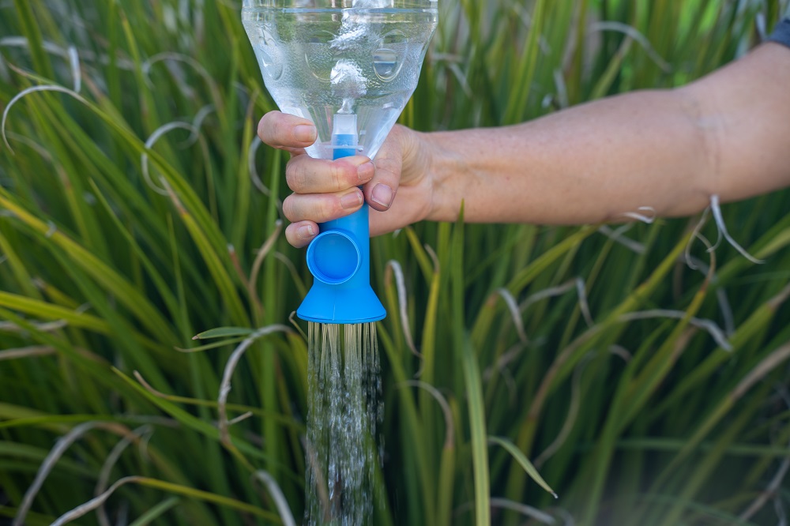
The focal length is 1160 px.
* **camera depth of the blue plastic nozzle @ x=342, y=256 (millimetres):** 615
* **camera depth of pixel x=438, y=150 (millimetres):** 758
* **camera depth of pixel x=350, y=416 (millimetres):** 705
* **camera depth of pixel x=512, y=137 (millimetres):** 793
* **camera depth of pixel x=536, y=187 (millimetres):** 803
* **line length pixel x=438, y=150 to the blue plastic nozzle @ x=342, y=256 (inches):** 6.7
